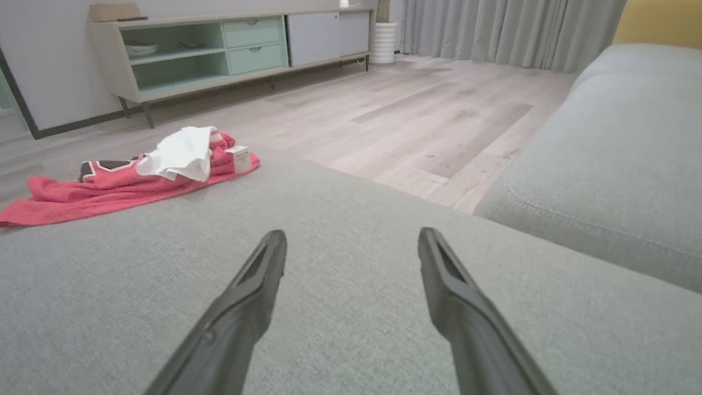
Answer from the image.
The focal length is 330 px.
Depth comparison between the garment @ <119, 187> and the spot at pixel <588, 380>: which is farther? garment @ <119, 187>
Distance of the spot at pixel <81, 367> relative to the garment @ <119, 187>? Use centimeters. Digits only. 24.1
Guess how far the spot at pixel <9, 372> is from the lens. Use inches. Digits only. 7.6
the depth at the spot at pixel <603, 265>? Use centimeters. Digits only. 27.9
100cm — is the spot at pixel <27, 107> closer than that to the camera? no
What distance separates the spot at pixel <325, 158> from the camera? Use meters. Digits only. 1.394
